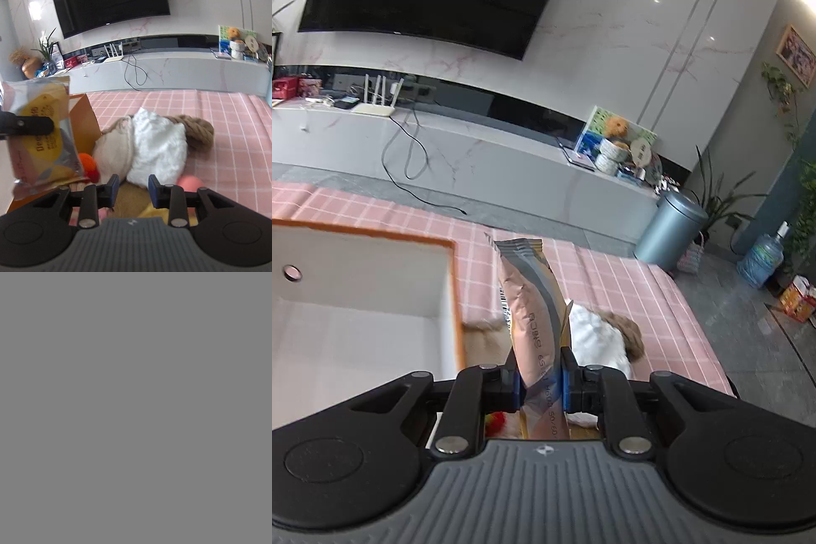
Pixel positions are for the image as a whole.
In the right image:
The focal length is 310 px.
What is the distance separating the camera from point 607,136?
1482 mm

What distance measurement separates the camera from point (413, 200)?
1275 millimetres

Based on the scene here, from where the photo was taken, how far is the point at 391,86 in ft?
3.894

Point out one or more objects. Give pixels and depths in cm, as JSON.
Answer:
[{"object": "open orange box", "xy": [452, 293], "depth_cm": 25.3}]

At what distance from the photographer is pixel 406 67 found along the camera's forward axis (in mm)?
1184

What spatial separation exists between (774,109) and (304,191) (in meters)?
2.419

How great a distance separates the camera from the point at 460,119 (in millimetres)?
1383

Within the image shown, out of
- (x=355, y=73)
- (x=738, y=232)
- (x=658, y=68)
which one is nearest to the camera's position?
(x=355, y=73)

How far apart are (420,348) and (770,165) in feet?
7.961

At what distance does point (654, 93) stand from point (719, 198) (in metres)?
0.849

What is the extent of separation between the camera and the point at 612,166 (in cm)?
152.5

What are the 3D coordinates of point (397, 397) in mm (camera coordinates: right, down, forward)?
(-44, 38, 81)

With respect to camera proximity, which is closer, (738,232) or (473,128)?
(473,128)

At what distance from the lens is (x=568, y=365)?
12.0 cm

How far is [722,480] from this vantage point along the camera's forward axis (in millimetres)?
40

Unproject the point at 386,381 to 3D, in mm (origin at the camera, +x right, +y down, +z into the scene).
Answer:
(-157, 108, 269)

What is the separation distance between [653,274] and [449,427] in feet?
2.085

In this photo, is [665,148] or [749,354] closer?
[749,354]
